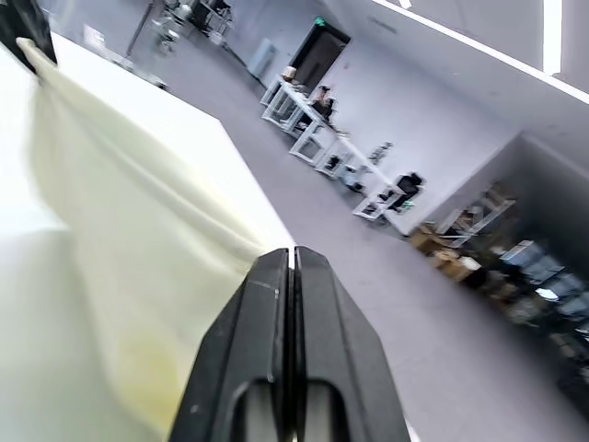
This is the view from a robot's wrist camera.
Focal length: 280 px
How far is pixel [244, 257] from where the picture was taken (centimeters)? 11.5 cm
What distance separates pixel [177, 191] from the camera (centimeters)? 13.6 cm
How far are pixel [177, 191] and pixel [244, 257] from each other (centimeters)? 5.2 cm
